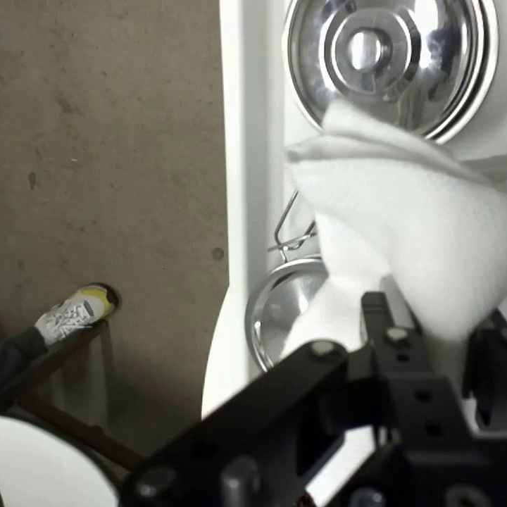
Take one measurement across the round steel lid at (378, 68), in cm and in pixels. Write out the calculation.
Actual size ≈ 9.2 cm
Edges: (287, 68), (481, 68)
Size in pixels = 481 - 287 = 194 px
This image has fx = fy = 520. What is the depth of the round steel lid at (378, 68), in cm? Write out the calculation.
Depth = focal length × actual size / size in pixels = 520 × 9.2 / 194 = 24.7 cm
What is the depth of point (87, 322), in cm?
151.2
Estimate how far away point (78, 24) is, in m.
1.288
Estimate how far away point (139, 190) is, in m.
1.380
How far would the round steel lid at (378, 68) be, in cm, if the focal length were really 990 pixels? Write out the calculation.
Depth = focal length × actual size / size in pixels = 990 × 9.2 / 194 = 46.9 cm
